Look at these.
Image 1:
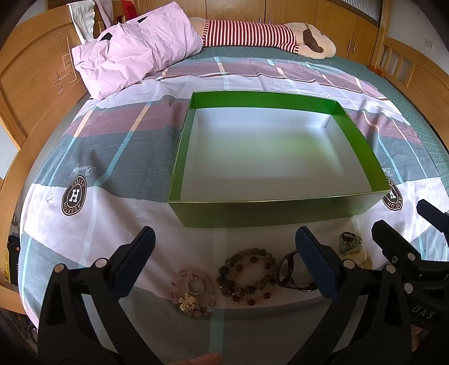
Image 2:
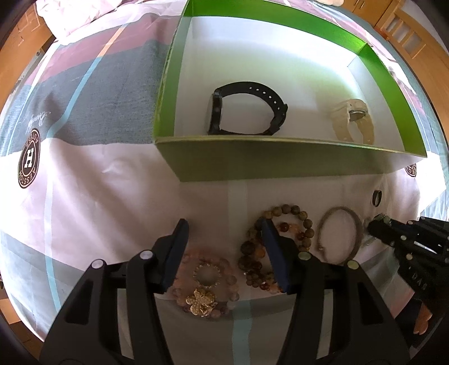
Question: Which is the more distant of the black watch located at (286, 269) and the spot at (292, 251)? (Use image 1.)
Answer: Seen from the camera, of the black watch located at (286, 269) and the spot at (292, 251) the further one is the spot at (292, 251).

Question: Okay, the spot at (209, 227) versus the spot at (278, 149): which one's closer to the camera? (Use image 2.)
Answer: Comparing the spot at (209, 227) and the spot at (278, 149), the smaller distance from the camera belongs to the spot at (278, 149).

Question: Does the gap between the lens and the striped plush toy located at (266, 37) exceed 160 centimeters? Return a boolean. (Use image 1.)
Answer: false

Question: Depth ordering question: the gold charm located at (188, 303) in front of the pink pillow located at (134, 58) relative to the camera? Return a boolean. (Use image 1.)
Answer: true

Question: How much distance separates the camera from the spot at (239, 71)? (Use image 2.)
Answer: The z-distance from the camera to the spot at (239, 71) is 16.7 centimeters.

